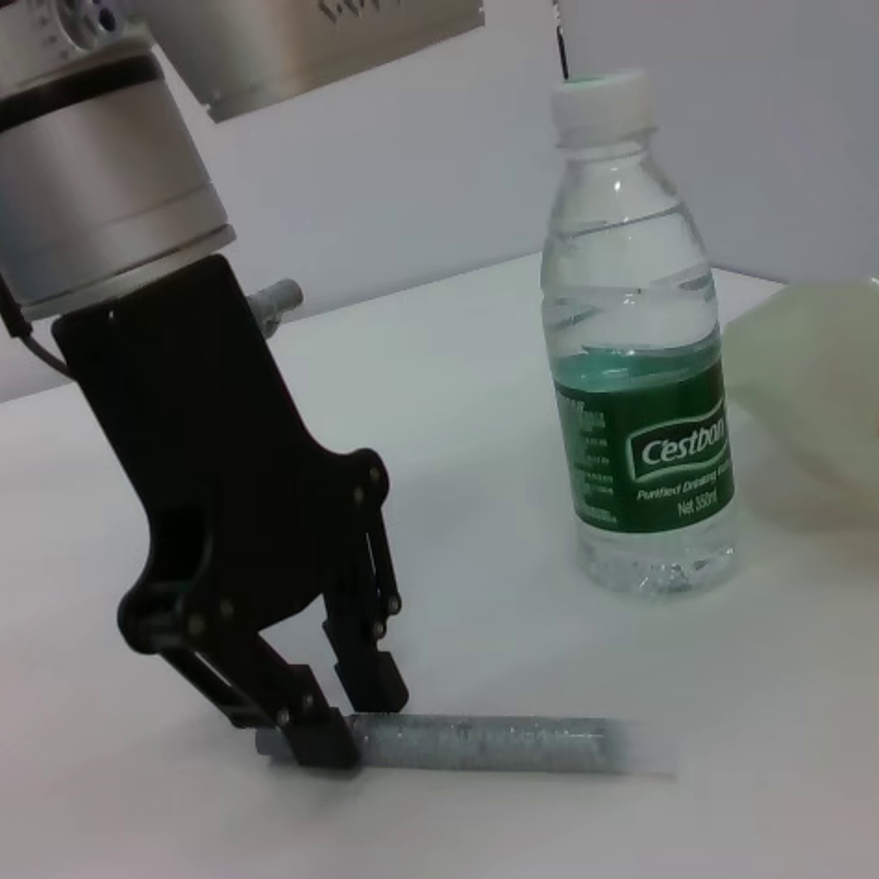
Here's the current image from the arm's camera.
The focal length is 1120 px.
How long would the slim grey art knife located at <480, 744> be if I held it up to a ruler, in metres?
I'd say 0.10 metres.
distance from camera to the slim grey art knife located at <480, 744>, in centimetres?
Depth: 35 centimetres.
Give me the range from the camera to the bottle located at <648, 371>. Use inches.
15 inches, roughly.
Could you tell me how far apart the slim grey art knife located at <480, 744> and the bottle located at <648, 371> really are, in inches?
roughly 5 inches
